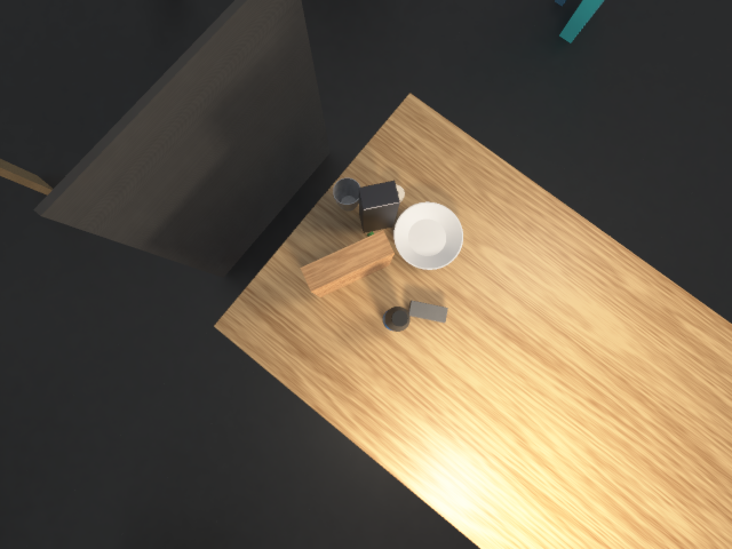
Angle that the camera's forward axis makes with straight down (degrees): 8
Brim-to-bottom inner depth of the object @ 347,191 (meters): 0.08
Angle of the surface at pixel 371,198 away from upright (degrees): 90
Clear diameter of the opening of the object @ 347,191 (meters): 0.06
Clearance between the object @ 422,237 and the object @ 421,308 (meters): 0.07
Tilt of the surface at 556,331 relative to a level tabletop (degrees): 0
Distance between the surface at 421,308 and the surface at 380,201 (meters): 0.26
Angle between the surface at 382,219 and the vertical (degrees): 0
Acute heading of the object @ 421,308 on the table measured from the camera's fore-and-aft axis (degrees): 81
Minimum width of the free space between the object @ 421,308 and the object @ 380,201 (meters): 0.18
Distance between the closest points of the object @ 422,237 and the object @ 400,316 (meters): 0.10
